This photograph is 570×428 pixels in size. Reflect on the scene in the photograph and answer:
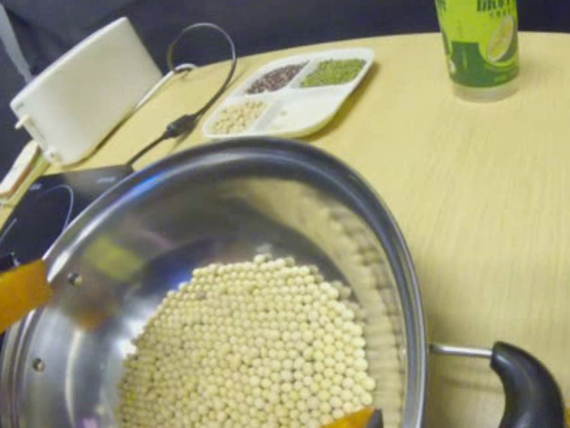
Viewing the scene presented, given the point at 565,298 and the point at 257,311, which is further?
the point at 257,311

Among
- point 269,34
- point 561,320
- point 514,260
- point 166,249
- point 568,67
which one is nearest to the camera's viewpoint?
point 561,320

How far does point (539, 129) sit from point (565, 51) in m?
0.17

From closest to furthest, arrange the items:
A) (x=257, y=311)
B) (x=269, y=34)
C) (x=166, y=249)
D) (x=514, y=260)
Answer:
(x=514, y=260)
(x=257, y=311)
(x=166, y=249)
(x=269, y=34)

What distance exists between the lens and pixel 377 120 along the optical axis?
1.159 feet

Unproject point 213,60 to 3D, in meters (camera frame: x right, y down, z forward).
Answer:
(-0.145, -0.290, 0.675)

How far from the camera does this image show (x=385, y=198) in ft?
0.93

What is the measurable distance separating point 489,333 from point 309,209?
11.8 cm

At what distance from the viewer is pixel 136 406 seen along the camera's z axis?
230mm

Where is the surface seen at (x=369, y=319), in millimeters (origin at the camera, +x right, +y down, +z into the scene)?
(38, 56, 187)

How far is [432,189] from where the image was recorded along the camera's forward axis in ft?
0.89

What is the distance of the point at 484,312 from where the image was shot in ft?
0.63

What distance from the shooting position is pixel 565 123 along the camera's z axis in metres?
0.26

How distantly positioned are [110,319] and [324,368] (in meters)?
0.17

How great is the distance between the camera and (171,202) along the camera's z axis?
0.870 feet

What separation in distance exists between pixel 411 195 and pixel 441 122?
9.3cm

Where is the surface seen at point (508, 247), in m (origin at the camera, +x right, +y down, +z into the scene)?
(0.126, 0.021, 0.213)

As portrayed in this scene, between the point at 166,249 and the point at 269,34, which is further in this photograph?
the point at 269,34

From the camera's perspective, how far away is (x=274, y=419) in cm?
18.7

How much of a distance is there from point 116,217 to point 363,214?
0.585 ft

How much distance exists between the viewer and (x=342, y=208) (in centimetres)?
18.9

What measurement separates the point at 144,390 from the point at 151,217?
0.12 m

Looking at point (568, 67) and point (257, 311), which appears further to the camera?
point (568, 67)
